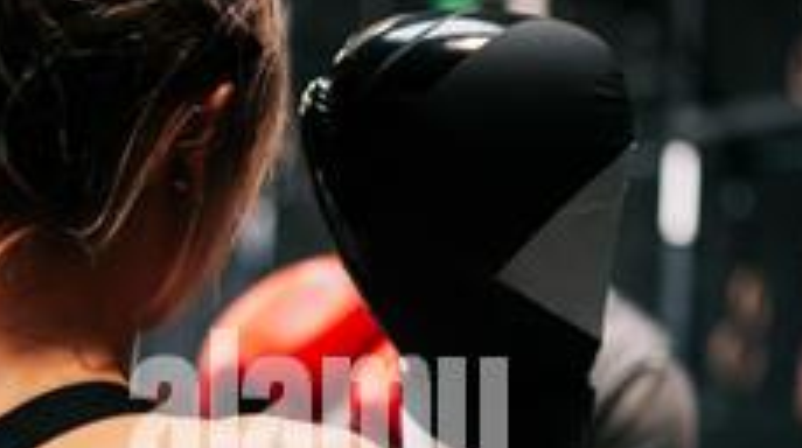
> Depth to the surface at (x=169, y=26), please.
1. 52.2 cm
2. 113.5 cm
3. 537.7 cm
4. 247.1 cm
2
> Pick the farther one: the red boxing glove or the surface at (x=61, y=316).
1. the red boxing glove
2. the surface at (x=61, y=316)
1
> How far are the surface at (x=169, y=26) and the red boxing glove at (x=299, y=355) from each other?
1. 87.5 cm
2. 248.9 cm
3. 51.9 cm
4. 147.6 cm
3
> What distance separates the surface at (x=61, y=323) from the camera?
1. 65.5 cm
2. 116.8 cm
2
